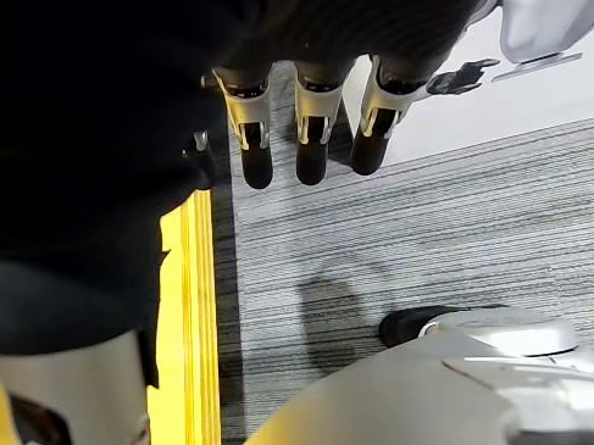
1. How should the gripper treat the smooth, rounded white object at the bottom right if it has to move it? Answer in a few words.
Grip gently, avoiding scratches.
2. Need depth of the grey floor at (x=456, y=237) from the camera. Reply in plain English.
The grey floor at (x=456, y=237) sits about 53.4 centimetres away.
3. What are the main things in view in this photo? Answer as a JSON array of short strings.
["black-tipped robot fingers", "grey streaked surface", "yellow ridged object", "white rounded object with a black part", "white panel with a printed picture"]
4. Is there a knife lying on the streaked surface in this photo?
No, there is no knife in view on the surface.
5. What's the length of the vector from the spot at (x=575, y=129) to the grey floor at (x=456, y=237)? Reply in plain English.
21.6 centimetres or so.
